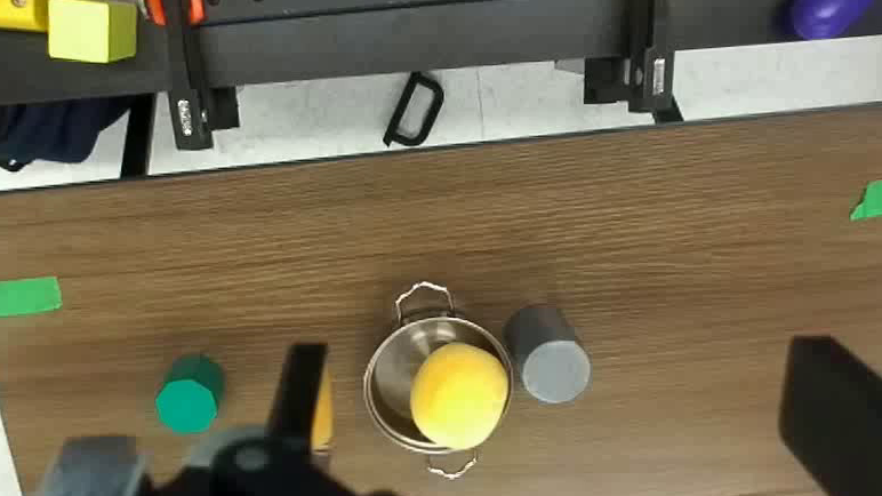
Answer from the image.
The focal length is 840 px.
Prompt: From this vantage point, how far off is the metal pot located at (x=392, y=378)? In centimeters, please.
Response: 59.3 centimeters.

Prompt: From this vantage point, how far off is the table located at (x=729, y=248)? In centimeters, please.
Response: 58.4 centimeters.

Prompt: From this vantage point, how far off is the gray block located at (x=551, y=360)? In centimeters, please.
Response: 53.9 centimeters.

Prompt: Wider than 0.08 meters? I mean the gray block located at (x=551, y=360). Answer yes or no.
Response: no

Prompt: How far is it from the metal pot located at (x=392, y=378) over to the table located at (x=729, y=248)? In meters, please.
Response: Estimated: 0.252 meters.

